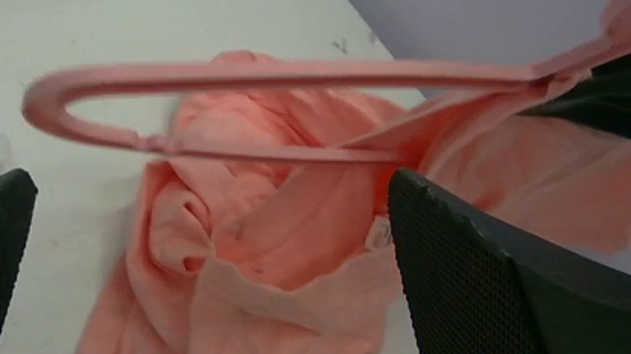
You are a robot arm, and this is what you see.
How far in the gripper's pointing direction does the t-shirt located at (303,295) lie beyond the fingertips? about 5.4 cm
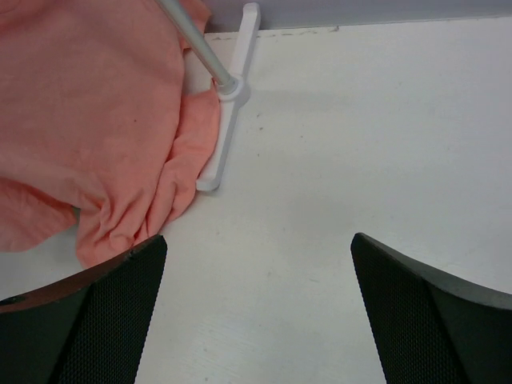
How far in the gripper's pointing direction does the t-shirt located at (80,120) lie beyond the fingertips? about 29.6 cm
